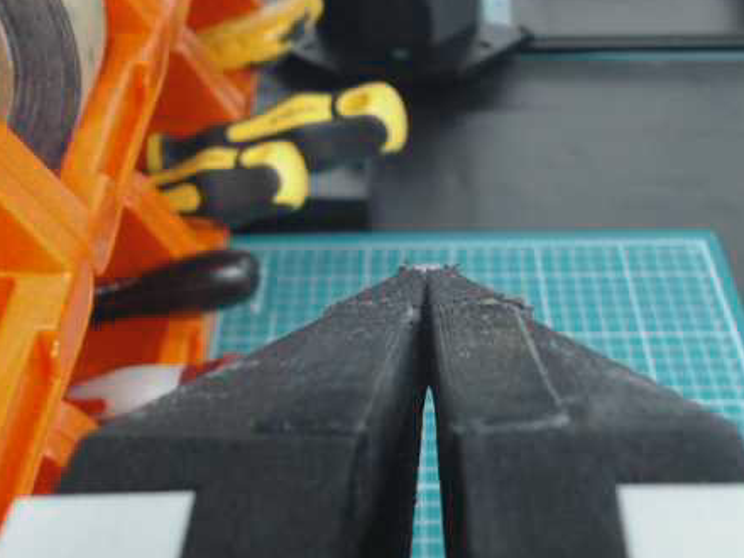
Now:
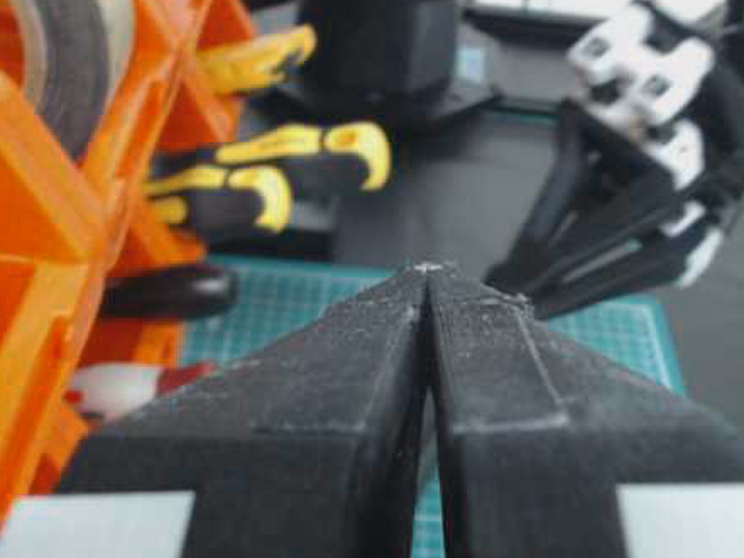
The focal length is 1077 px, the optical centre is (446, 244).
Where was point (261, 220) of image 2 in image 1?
[279, 198]
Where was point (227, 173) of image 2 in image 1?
[239, 152]
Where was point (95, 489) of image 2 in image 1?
on the gripper
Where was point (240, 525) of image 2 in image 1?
on the gripper
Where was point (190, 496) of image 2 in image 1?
on the gripper
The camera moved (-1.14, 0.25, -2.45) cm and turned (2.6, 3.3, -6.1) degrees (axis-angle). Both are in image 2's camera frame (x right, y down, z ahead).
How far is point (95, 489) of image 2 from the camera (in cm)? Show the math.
Match in image 1: it moves with the camera, so can't triangulate
Depth by eye ≈ 5.5 cm
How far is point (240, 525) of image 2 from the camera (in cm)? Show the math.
Match in image 1: it moves with the camera, so can't triangulate
Depth by eye ≈ 5.3 cm
